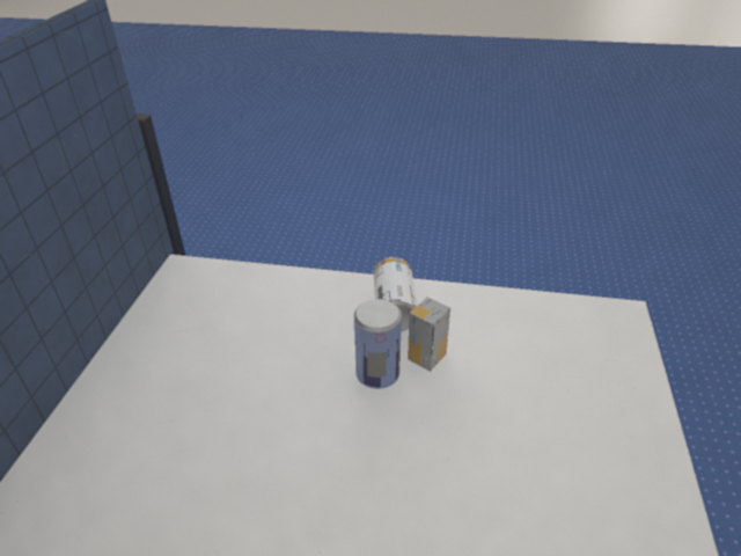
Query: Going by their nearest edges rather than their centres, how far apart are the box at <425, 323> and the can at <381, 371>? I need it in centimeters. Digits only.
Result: 2
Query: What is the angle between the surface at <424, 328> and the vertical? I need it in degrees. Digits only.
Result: 1
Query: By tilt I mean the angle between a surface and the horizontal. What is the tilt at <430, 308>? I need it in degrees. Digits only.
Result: 0
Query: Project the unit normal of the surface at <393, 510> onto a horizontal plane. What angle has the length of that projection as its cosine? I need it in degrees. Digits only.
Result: 90
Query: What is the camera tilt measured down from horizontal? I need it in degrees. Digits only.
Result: 38
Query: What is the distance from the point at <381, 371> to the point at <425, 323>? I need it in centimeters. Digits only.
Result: 9
